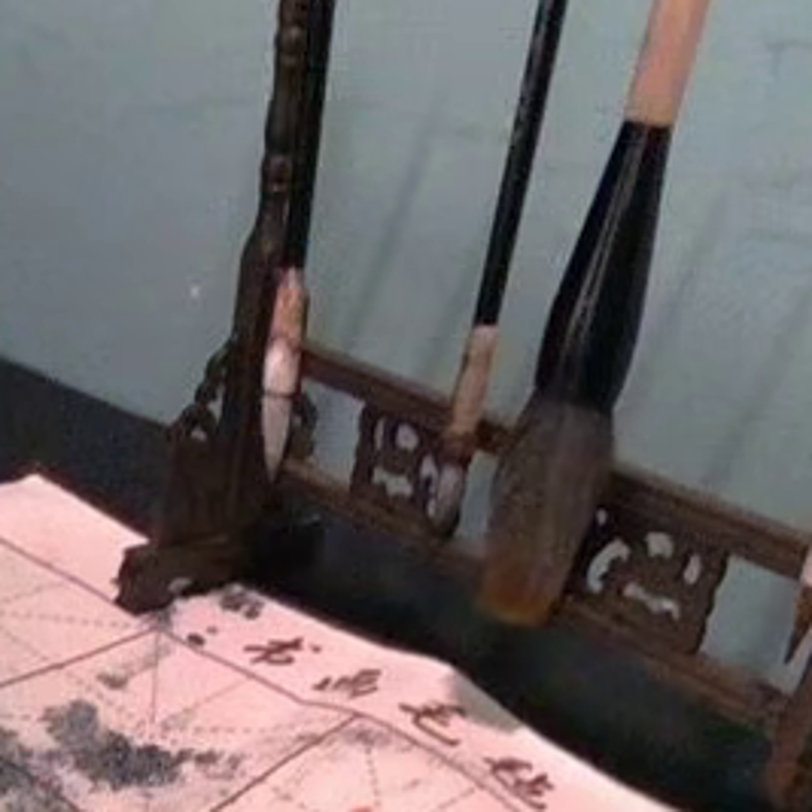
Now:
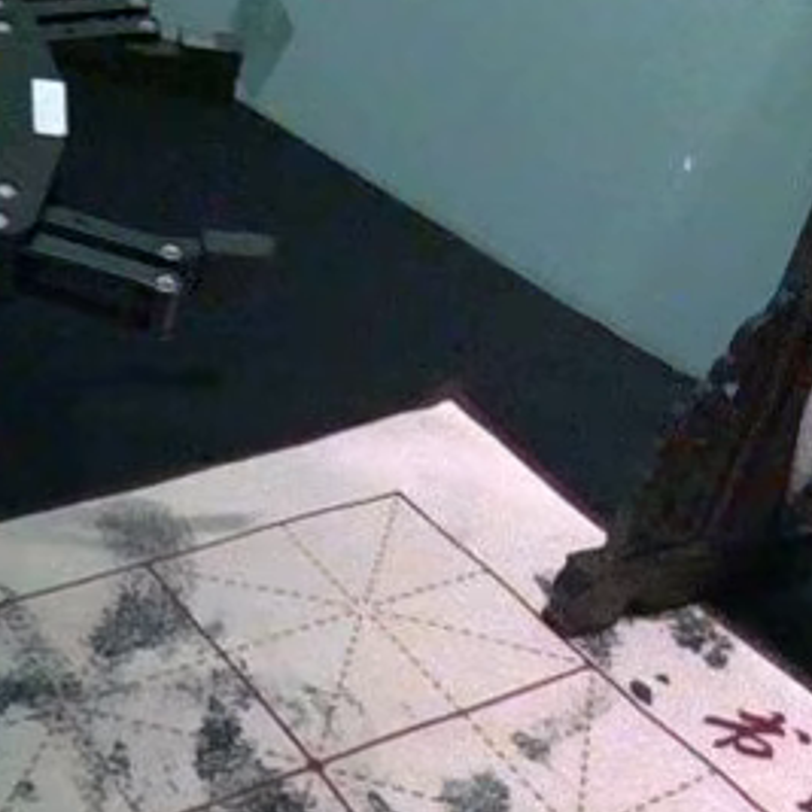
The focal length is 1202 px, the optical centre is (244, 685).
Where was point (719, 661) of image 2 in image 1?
[253, 614]
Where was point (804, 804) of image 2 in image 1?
[317, 685]
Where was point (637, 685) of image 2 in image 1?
[192, 636]
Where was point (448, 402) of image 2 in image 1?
[33, 476]
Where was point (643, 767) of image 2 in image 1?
[198, 682]
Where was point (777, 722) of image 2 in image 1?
[296, 642]
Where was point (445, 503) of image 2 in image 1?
[36, 541]
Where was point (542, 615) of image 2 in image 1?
[116, 601]
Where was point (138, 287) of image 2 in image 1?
out of view
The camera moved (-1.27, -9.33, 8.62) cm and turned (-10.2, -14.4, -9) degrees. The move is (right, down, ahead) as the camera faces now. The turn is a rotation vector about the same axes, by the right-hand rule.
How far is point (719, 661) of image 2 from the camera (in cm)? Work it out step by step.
Match in image 1: (253, 614)
Lens distortion: small
With the camera's turn undone = (253, 614) rotated by (10.2, 14.4, 9) degrees = (596, 415)
Shift in y = 415 - 661 = -246 px
Pixels from centre = 415 - 685 = -270 px
Depth = (focal length × move down - pixels from centre × move ahead) / shift = (1202 × (-9.33) - (-270) × 8.62) / (-246) = (-11214.66 - (-2327.4)) / (-246) = -8887.26 / (-246) = 36.1 cm
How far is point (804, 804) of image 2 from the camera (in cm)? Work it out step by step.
Match in image 1: (317, 685)
Lens distortion: small
With the camera's turn undone = (317, 685) rotated by (10.2, 14.4, 9) degrees = (651, 500)
Shift in y = 500 - 804 = -304 px
Pixels from centre = 500 - 685 = -185 px
Depth = (focal length × move down - pixels from centre × move ahead) / shift = (1202 × (-9.33) - (-185) × 8.62) / (-304) = (-11214.66 - (-1594.7)) / (-304) = -9619.96 / (-304) = 31.6 cm
